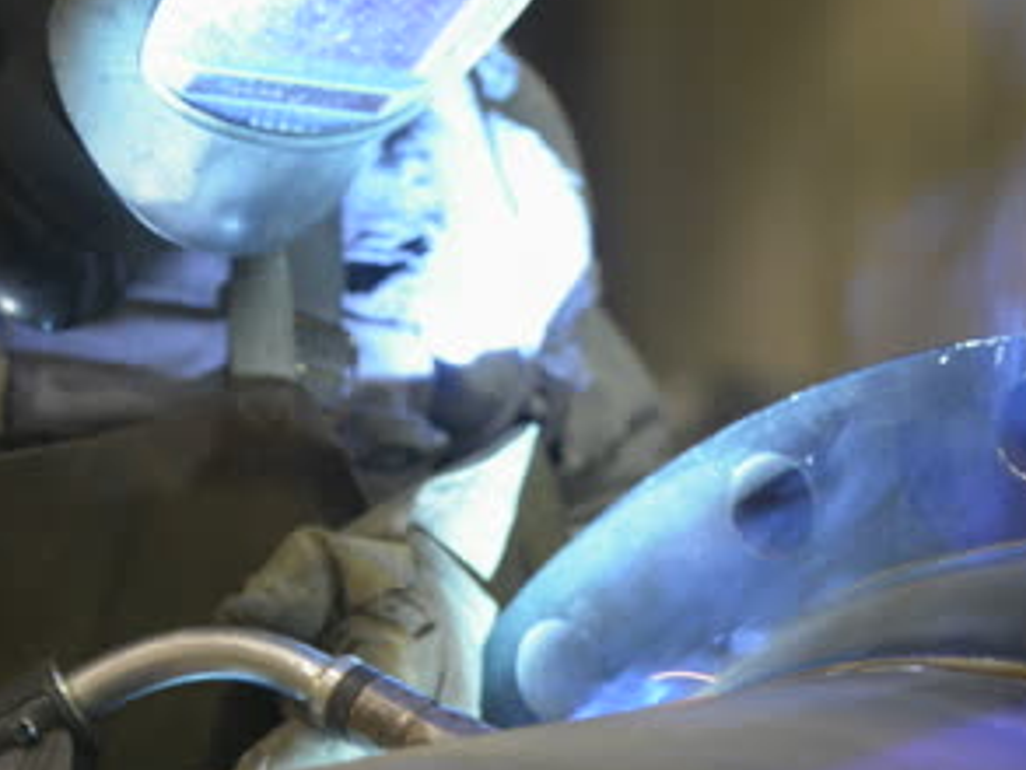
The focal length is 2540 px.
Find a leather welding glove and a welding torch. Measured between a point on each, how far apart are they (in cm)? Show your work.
Leather welding glove: at (400, 589), depth ≈ 94.1 cm
Welding torch: at (197, 663), depth ≈ 84.1 cm
Offset in the image plane ≈ 6.1 cm
Depth offset = 94.1 − 84.1 = 10.0 cm
Total distance = √(offset in the image plane² + depth offset²) = √(6.1² + 10.0²) = 11.7 cm
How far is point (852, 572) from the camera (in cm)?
76.6
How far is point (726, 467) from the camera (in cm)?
80.4
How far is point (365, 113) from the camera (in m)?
0.97
